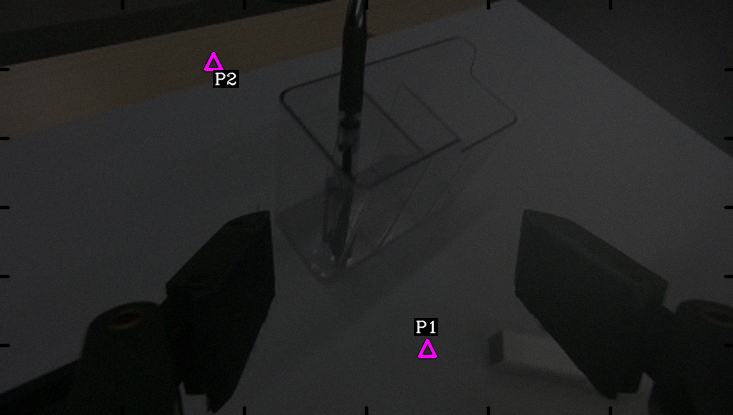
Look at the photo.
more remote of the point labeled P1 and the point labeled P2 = the point labeled P2
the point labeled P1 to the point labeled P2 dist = 30.7 cm
